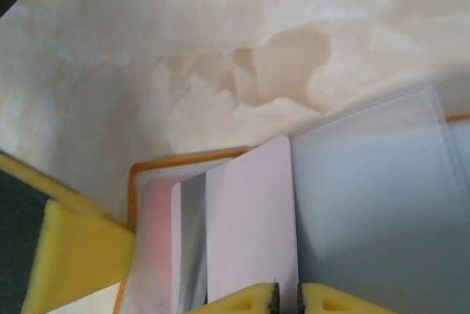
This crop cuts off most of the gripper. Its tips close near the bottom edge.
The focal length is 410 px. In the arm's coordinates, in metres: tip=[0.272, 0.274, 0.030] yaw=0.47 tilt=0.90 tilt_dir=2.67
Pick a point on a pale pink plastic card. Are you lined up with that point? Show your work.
Pale pink plastic card: at (250, 228)
Spot straight below the gripper: (295, 303)
Gap right in the picture: about -0.019 m
Gap up in the picture: about 0.018 m
Picture right, in the arm's axes = (cos(yaw), sin(yaw)) = (cos(0.47), sin(0.47)) = (0.892, 0.453)
Picture up, in the arm's axes = (-sin(yaw), cos(yaw)) = (-0.453, 0.892)
Move = gap right * picture right + gap up * picture up = -0.019 * (0.892, 0.453) + 0.018 * (-0.453, 0.892) = (-0.025, 0.007) m
Goal = tip + move = (0.272, 0.274) + (-0.025, 0.007) = (0.247, 0.281) m
Length of the move = sqrt((-0.025)^2 + 0.007^2) = 0.026 m
Lined up (within 0.02 m)? 0.026 >= 0.02, so no
